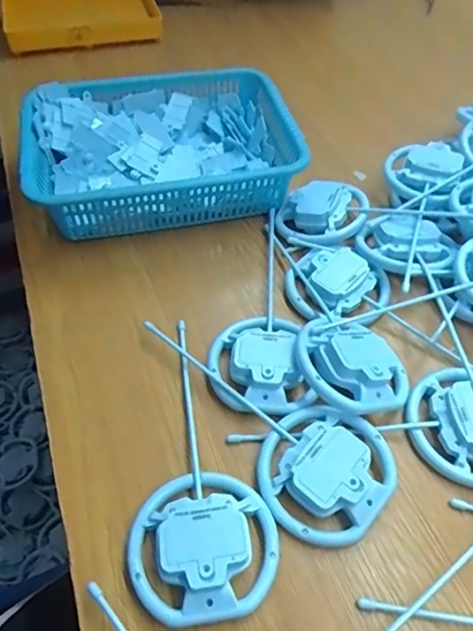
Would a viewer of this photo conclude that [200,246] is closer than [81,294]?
No

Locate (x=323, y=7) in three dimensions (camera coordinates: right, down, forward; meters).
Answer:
(0.178, -0.631, 1.032)

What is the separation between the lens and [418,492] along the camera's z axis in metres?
0.40

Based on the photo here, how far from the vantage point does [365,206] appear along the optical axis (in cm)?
55.4

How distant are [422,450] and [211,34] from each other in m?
0.86

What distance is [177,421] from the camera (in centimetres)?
42.8

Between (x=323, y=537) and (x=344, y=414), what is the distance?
0.313 feet

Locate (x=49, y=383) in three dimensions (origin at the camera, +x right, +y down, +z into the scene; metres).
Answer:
(-0.164, 0.060, 0.441)

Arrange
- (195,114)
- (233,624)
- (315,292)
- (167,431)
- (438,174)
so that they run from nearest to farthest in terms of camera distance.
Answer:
1. (233,624)
2. (167,431)
3. (315,292)
4. (438,174)
5. (195,114)

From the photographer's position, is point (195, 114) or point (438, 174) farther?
point (195, 114)

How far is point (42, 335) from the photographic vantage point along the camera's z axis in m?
0.48

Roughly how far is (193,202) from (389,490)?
33.8 cm

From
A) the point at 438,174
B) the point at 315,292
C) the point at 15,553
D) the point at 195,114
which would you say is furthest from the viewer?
the point at 15,553

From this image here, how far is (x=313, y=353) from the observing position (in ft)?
1.43

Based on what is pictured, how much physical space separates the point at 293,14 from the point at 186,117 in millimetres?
545

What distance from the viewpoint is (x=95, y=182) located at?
55.0cm

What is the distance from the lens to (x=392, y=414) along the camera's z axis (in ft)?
1.44

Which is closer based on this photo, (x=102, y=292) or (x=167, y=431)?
(x=167, y=431)

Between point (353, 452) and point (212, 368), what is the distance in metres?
0.14

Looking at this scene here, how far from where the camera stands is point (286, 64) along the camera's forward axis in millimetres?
990

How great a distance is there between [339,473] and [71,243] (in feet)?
1.24

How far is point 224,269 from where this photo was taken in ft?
1.93

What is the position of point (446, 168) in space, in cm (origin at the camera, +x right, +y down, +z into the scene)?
(23.8, -16.7, 57.0)
